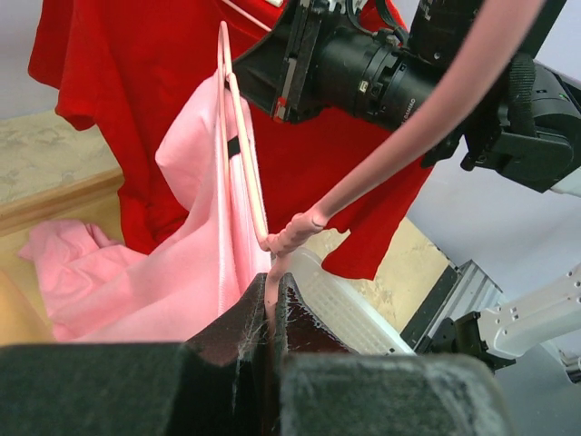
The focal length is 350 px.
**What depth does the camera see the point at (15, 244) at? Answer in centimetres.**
The distance from the camera to the point at (15, 244) is 46.8 centimetres.

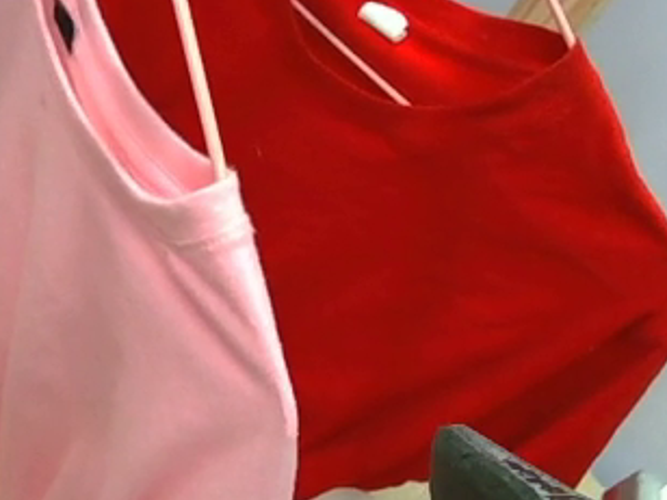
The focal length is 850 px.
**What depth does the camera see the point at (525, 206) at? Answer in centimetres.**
The distance from the camera to the point at (525, 206) is 45.7 centimetres.

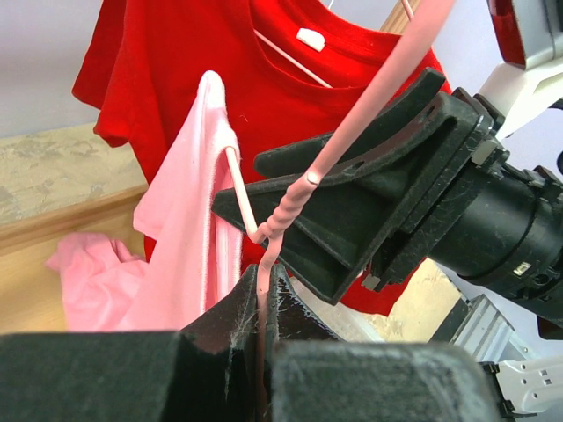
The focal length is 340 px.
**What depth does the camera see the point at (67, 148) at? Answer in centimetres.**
The distance from the camera to the point at (67, 148) is 58.4 centimetres.

